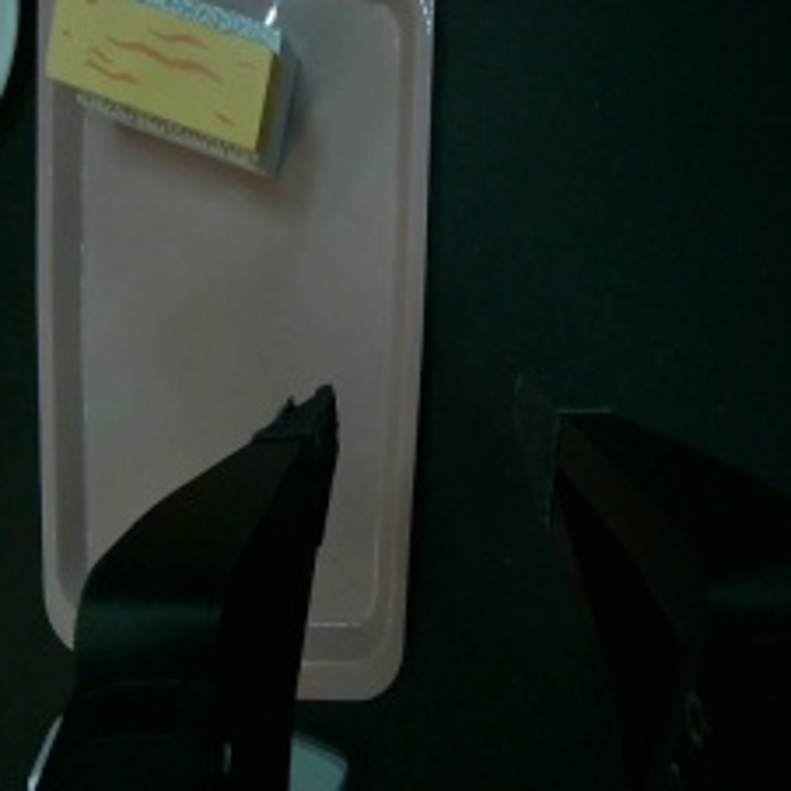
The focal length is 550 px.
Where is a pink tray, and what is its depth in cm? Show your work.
Pixel: (201, 316)
Edge pixels: (40, 289), (421, 303)
Apparent size = √((421 - 40)² + (303 - 289)²) = 381 px
Real size ≈ 16.1 cm
Depth = focal length × real size / apparent size = 550 × 16.1 / 381 = 23.2 cm
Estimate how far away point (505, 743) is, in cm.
24.6
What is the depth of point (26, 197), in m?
0.241
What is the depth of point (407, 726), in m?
0.251
